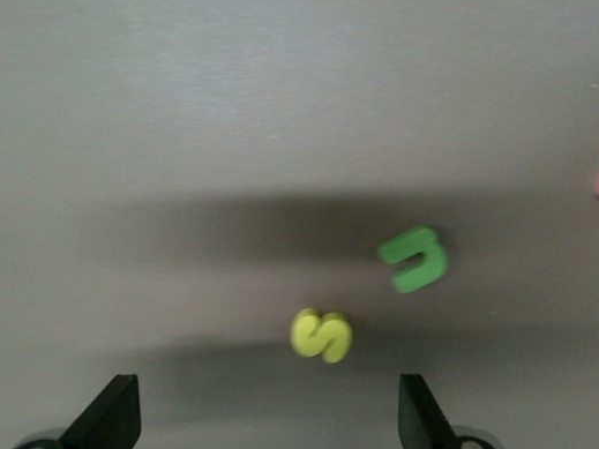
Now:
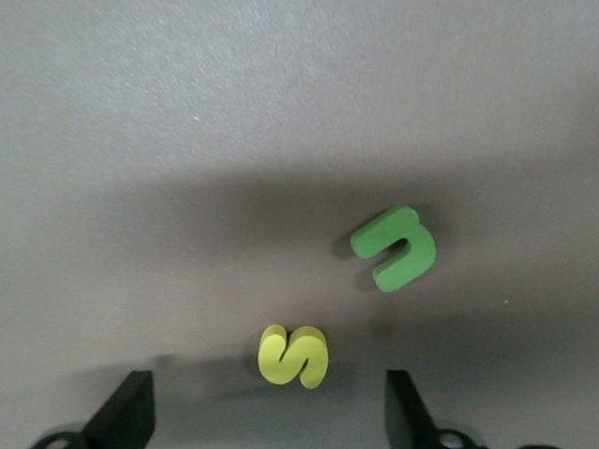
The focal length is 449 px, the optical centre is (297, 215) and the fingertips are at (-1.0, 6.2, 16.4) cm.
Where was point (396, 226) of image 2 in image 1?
[416, 242]
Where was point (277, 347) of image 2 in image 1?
[309, 326]
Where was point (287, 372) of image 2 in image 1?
[315, 347]
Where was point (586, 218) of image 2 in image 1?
[567, 255]
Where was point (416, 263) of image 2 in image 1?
[428, 273]
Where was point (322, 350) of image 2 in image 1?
[347, 332]
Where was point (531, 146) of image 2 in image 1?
[528, 192]
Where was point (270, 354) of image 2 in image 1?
[301, 332]
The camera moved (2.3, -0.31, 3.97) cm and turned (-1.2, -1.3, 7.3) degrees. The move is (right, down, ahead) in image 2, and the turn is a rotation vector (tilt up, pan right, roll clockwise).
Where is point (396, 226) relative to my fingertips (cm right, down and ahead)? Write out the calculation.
Match in image 1: (416, 242)
Lens distortion: small
Without the rotation = (416, 242) rotated by (1.2, 1.3, -7.3) degrees = (429, 217)
Parallax in x = 429 - 396 = 33 px
Pixels from centre = 429 - 297 = 132 px
Depth = (focal length · move right - pixels from centre · move ahead) / parallax = (449 · 2.3 - 132 · 3.97) / 33 = (1032.7 - 524.04) / 33 = 508.66 / 33 = 15.4 cm
Right of the camera = (x - centre x) · depth / focal length = (396 - 297) · 15.4 / 449 = 3.4 cm
Down from the camera = (y - centre y) · depth / focal length = (226 - 215) · 15.4 / 449 = 0.4 cm
Offset = (right, down, depth) - fingertips = (3.4, 0.4, 15.4) - (-1.0, 6.2, 16.4) = (4.4, -5.8, -1.0) cm
Between the fingers? no
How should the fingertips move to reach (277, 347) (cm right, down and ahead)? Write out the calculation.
Match in image 1: (309, 326)
Lens distortion: small
Without the rotation = (309, 326) rotated by (1.2, 1.3, -7.3) degrees = (332, 313)
Parallax in x = 332 - 277 = 55 px
Pixels from centre = 332 - 297 = 35 px
Depth = (focal length · move right - pixels from centre · move ahead) / parallax = (449 · 2.3 - 35 · 3.97) / 55 = (1032.7 - 138.95) / 55 = 893.75 / 55 = 16.2 cm
Right of the camera = (x - centre x) · depth / focal length = (277 - 297) · 16.2 / 449 = -0.7 cm
Down from the camera = (y - centre y) · depth / focal length = (347 - 215) · 16.2 / 449 = 4.8 cm
Offset = (right, down, depth) - fingertips = (-0.7, 4.8, 16.2) - (-1.0, 6.2, 16.4) = (0.3, -1.4, -0.2) cm
Between the fingers? maybe
